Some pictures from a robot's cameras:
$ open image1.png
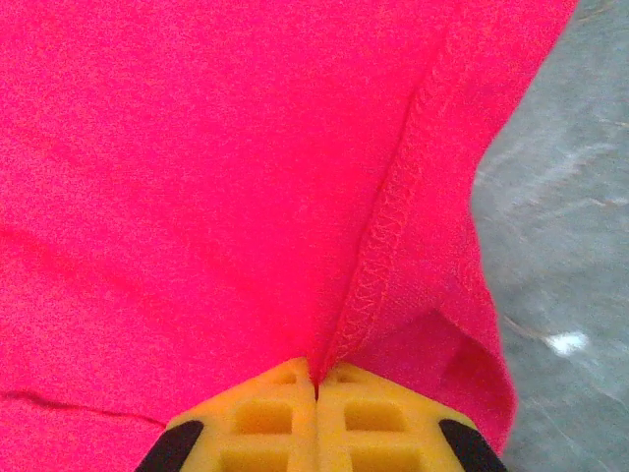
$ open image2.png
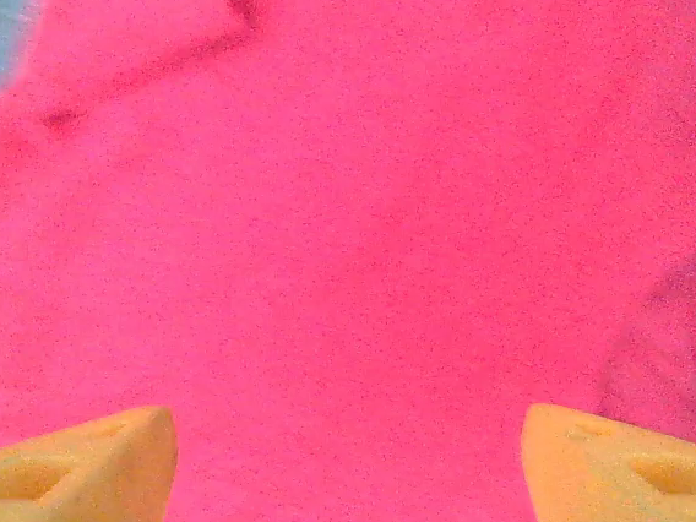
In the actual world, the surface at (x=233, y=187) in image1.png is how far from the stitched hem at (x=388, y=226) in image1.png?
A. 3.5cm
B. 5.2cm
B
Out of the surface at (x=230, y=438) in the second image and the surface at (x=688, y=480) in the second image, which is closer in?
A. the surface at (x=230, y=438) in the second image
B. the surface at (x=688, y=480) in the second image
B
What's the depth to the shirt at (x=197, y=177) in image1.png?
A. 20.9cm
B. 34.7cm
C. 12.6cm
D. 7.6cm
C
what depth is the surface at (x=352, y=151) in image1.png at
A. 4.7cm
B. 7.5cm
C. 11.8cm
C
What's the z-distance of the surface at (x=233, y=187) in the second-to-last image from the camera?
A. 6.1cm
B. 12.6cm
B
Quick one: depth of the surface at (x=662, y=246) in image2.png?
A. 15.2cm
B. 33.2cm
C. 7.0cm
A
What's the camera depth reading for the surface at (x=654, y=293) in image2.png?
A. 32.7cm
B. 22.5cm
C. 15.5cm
C
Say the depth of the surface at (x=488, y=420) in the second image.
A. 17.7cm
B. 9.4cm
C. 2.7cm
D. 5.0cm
A
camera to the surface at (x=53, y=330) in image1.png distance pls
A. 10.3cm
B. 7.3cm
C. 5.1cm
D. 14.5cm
D
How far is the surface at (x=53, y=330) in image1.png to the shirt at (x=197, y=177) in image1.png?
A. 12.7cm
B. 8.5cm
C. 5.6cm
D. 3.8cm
B
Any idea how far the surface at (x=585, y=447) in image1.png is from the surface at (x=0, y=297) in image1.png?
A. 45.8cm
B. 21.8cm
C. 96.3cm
B
